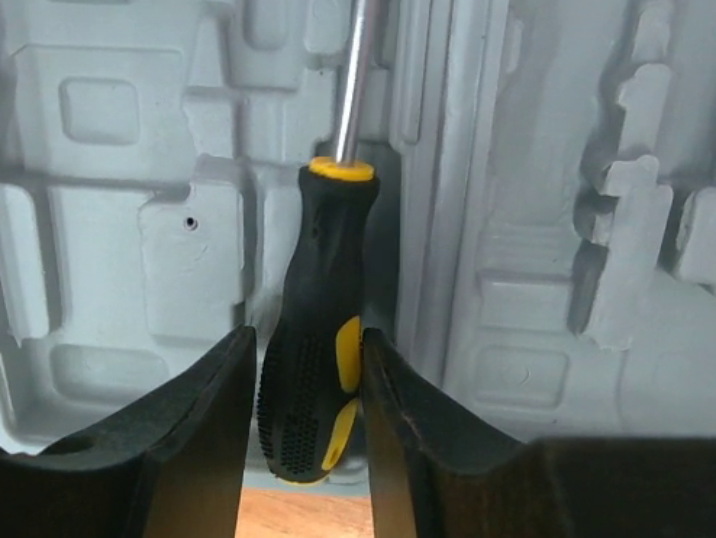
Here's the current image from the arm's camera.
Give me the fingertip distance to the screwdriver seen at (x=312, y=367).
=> 0.021 metres
